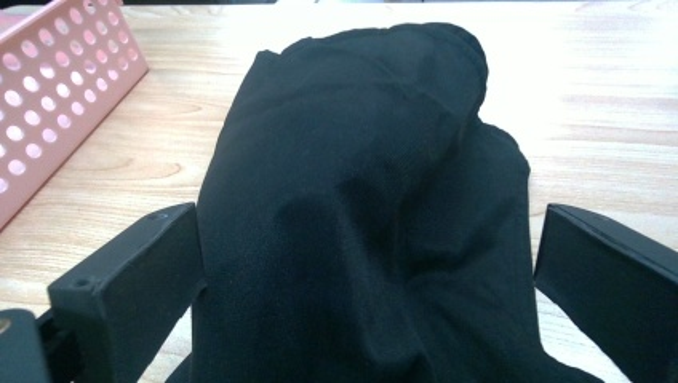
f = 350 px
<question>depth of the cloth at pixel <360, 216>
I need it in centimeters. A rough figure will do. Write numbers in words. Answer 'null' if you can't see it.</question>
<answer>twelve centimetres</answer>
